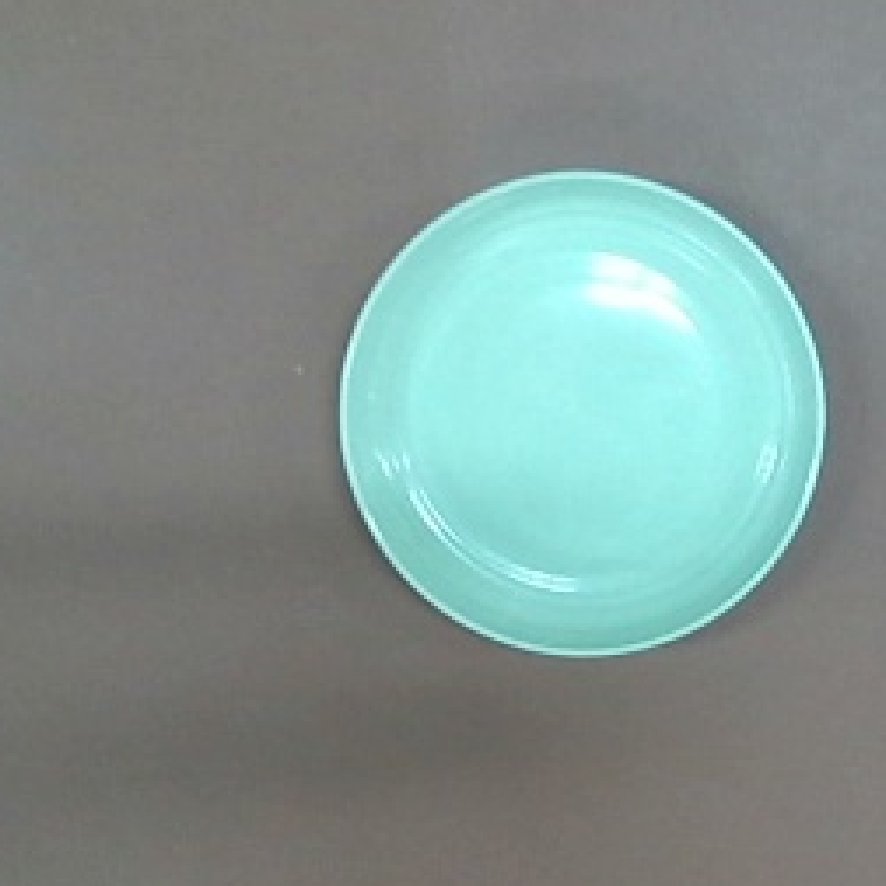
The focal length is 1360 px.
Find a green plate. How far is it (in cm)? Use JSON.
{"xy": [586, 376], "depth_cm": 57.1}
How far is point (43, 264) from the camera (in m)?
0.57
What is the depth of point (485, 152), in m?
0.56
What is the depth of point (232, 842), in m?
0.62
